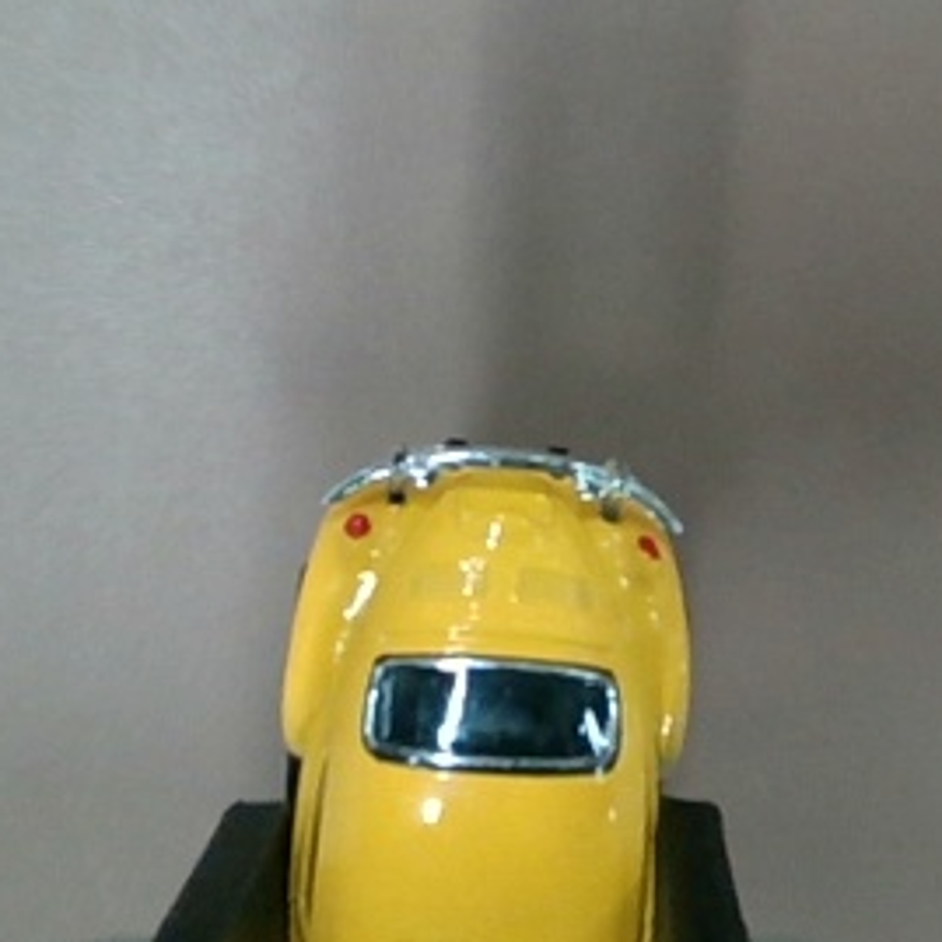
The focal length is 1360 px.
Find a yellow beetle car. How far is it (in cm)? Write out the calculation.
Pixel: (492, 639)
Edge pixels: (295, 812), (651, 840)
Size in pixels = √((651 − 295)² + (840 − 812)²) = 357 px
Physical size ≈ 3.8 cm
Depth = focal length × physical size / size in pixels = 1360 × 3.8 / 357 = 14.5 cm
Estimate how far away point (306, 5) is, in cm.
24.5
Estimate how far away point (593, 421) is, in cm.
26.3
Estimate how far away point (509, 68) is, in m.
0.251
